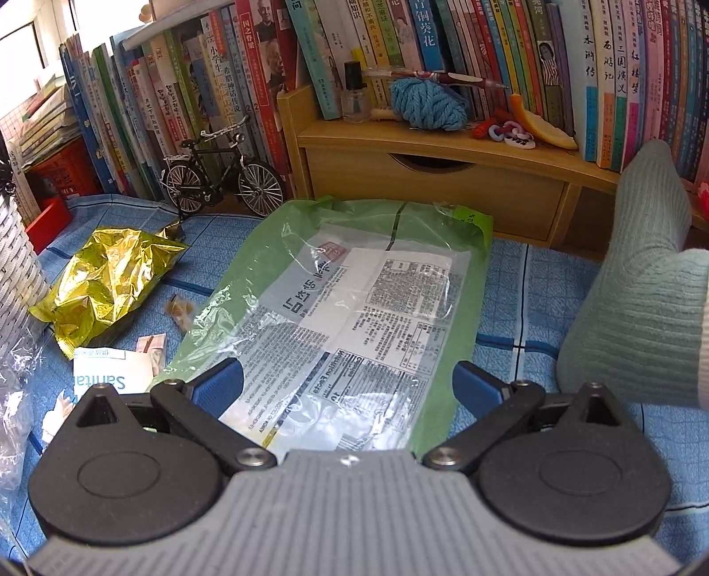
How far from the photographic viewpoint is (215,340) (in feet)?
0.655

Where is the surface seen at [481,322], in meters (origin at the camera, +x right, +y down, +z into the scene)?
(0.092, 0.029, 0.219)

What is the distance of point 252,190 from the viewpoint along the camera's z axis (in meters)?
0.326

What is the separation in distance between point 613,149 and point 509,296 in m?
0.156

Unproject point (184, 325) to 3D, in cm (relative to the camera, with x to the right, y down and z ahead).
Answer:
(-13.0, 3.5, 23.4)

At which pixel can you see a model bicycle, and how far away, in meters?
(221,177), 0.333 meters

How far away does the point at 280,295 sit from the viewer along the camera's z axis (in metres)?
0.241

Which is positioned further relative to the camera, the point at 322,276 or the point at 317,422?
the point at 322,276

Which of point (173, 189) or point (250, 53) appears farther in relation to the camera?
point (173, 189)

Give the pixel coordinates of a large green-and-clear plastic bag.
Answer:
(349, 305)

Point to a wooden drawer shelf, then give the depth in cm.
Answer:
(443, 177), 26.0 cm

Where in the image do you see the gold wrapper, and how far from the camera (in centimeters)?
(106, 283), 25.0 centimeters

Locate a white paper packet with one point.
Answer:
[111, 380]

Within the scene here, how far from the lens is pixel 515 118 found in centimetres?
23.9

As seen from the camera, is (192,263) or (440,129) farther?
(192,263)

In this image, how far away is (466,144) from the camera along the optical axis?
0.235 m

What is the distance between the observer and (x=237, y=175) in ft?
1.068

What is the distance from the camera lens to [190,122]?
0.331 meters

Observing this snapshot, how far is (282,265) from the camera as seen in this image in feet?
0.868

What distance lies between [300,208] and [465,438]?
27.1 cm

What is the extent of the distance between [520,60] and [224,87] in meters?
0.291

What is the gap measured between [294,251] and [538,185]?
212 mm
